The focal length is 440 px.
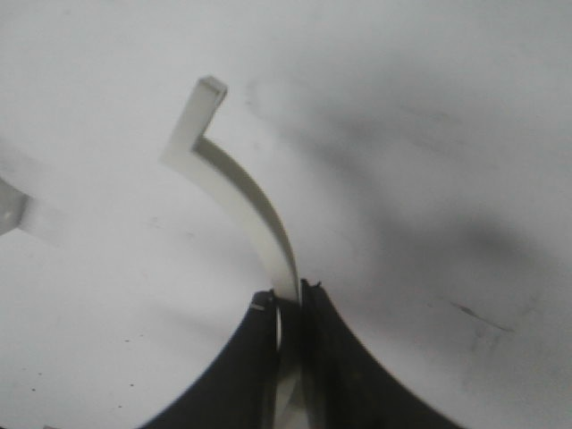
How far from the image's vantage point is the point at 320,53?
0.681 feet

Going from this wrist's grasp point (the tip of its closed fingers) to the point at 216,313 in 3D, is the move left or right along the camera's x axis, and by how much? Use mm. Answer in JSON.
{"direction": "left", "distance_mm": 40}

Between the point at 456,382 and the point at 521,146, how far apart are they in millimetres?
131

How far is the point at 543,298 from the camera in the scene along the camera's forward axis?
22.7 cm

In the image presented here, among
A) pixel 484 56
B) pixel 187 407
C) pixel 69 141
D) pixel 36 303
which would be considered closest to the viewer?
pixel 187 407

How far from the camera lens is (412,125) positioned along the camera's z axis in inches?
8.34

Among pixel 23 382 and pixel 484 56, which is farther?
pixel 23 382

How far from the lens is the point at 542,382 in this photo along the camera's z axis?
0.237 m

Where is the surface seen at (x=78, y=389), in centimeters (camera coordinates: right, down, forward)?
(-12.2, 11.1, 26.5)

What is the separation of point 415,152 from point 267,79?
80 mm

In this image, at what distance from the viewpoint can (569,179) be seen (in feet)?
0.693

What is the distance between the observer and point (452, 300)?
0.232m

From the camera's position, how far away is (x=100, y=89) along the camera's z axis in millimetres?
220

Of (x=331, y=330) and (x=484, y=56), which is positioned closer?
(x=331, y=330)

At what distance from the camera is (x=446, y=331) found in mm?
236

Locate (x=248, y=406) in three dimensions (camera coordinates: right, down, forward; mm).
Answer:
(-6, 32, 69)

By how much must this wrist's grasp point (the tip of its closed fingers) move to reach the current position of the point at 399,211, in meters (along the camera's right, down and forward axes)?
(0.056, -0.028, 0.106)

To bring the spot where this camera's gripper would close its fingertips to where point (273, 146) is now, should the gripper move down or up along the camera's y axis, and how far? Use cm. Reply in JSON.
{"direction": "up", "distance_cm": 6.1}

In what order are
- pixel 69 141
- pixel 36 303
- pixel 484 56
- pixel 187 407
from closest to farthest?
pixel 187 407
pixel 484 56
pixel 69 141
pixel 36 303

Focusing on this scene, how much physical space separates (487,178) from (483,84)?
0.145 feet

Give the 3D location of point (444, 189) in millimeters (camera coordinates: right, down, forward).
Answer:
(80, -7, 218)

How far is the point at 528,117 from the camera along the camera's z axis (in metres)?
0.206

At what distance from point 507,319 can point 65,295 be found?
0.240 metres

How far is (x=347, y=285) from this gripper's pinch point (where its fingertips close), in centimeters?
12.3

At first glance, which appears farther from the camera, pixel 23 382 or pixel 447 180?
pixel 23 382

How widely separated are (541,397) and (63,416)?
0.277m

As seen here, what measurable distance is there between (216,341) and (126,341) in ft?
0.173
